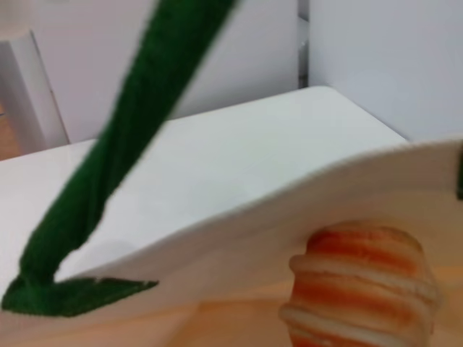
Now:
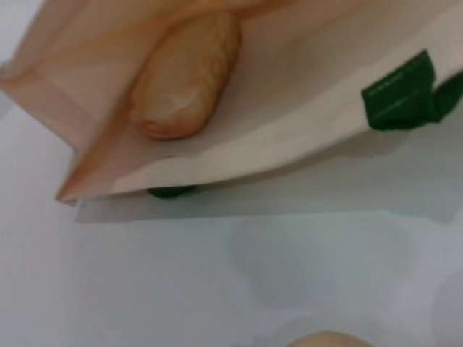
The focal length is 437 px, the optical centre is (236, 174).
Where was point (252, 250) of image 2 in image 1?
out of view
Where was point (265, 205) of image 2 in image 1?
out of view
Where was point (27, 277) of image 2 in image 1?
out of view
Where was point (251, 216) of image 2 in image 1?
out of view
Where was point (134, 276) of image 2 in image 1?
out of view
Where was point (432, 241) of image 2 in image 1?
out of view
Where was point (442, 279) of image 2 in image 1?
out of view
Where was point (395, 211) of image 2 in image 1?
out of view
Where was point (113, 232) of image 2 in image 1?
out of view
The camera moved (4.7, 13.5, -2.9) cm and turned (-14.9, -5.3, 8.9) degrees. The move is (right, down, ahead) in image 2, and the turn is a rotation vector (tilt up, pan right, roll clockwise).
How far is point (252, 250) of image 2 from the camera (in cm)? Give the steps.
Match in image 1: out of view, so can't triangulate
Estimated depth: about 25.6 cm
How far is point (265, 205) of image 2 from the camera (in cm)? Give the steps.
Match in image 1: out of view, so can't triangulate
Estimated depth: about 27.2 cm
